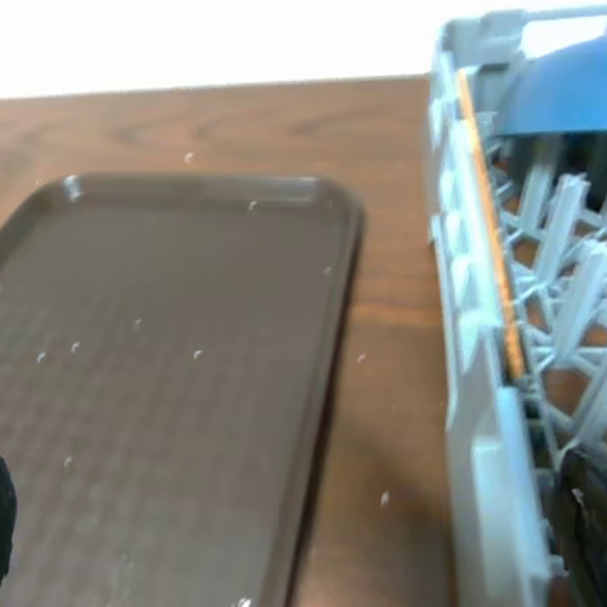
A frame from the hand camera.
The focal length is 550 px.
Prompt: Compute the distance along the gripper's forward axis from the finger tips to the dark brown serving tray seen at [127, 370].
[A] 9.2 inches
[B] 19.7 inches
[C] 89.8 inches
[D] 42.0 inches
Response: A

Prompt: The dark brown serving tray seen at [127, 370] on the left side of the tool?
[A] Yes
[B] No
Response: A

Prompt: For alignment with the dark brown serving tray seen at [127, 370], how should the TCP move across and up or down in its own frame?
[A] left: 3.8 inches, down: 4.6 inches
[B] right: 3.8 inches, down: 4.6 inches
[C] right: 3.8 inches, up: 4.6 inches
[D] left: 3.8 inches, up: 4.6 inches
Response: A

